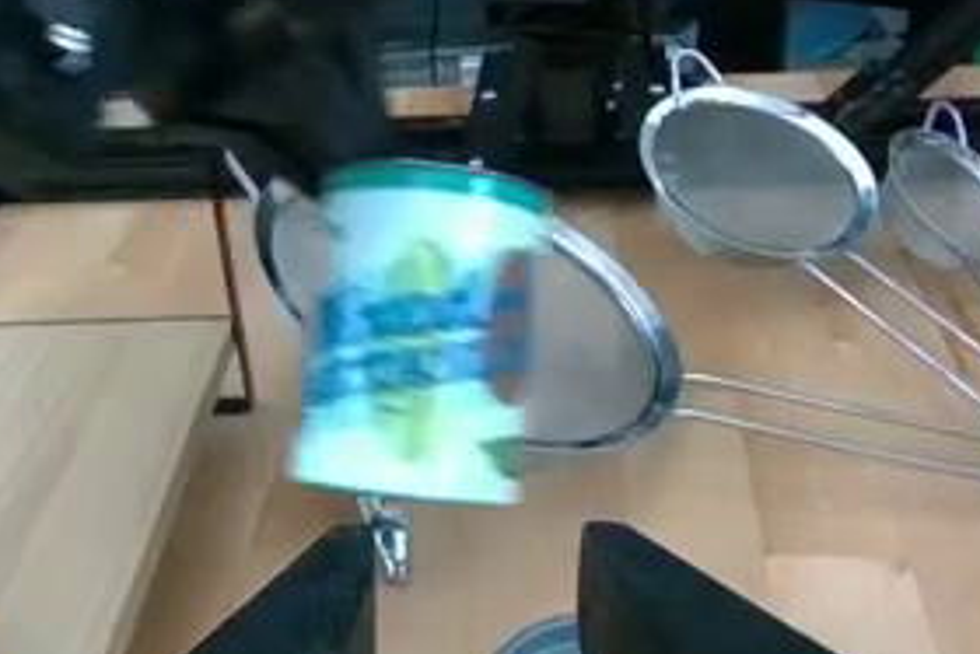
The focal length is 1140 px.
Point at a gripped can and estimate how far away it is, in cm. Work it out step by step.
Position in the image: (414, 354)
Edges: (404, 494), (438, 167)
Size in pixels = sqrt((438 - 404)^2 + (494 - 167)^2) = 329 px
True size: about 8.3 cm
Depth = focal length * true size / size in pixels = 1140 * 8.3 / 329 = 28.8 cm
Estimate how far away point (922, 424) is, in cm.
45.1
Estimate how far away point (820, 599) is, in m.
0.38
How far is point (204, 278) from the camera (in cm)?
61.2
